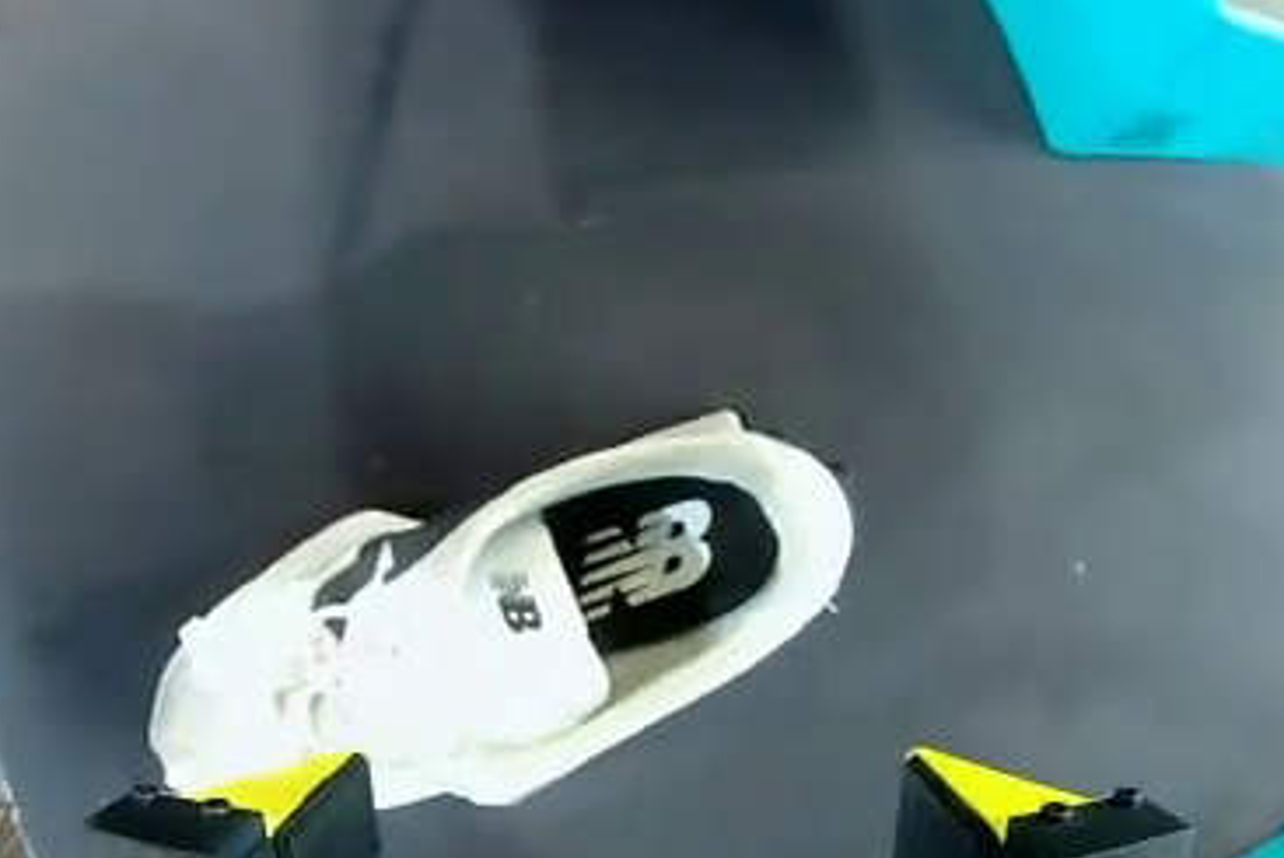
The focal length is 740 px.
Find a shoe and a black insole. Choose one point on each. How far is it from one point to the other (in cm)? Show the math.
Shoe: pixel (484, 649), depth ≈ 20.6 cm
Black insole: pixel (662, 558), depth ≈ 25.5 cm
Offset in the image plane ≈ 5.7 cm
Depth offset = 25.5 − 20.6 = 4.9 cm
Straight-line distance = √(offset in the image plane² + depth offset²) = √(5.7² + 4.9²) = 7.5 cm
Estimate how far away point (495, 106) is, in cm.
29.9
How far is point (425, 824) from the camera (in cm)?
29.6
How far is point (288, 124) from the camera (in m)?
0.30
